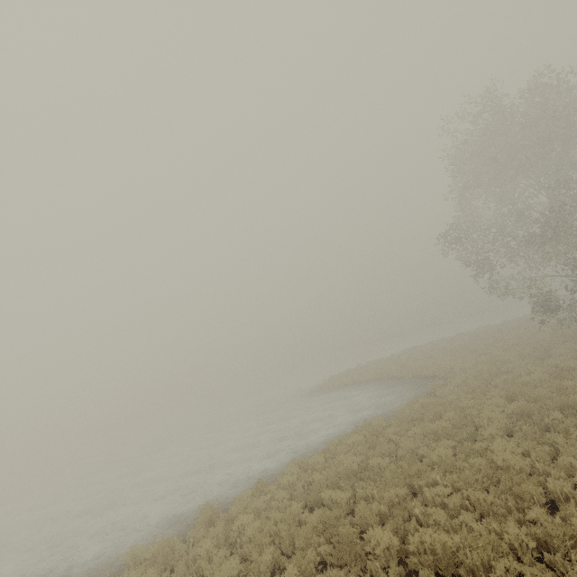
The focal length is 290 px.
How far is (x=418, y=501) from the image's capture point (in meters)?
7.03

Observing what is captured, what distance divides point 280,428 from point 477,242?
20115 millimetres

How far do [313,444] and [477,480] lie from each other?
27.1 ft

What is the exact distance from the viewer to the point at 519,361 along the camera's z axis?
16.9 m

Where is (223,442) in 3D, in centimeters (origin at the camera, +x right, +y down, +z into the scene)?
(-468, 1101, 2067)

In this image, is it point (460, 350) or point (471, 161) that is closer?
point (471, 161)

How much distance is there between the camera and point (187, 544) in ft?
28.7

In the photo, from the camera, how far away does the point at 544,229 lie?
18484 mm

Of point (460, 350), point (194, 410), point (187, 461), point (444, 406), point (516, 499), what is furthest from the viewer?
point (194, 410)

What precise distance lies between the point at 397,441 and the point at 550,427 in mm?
4763

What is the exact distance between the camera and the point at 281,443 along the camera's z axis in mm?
16188

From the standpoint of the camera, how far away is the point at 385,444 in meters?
11.1

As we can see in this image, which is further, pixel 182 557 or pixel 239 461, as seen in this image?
pixel 239 461

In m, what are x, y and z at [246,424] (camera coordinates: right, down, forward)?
(-3.52, 11.41, 24.25)

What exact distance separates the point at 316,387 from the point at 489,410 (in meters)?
23.0

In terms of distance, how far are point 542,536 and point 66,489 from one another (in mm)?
27231

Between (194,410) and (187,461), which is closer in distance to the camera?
(187,461)

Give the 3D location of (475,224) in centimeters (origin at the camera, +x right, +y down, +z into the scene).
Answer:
(1546, -525, 2384)

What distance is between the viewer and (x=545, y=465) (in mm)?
7367

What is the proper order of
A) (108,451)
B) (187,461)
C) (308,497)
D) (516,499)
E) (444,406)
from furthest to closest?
(108,451), (187,461), (444,406), (308,497), (516,499)

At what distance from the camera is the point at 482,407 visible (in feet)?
39.4

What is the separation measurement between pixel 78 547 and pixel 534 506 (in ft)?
48.6
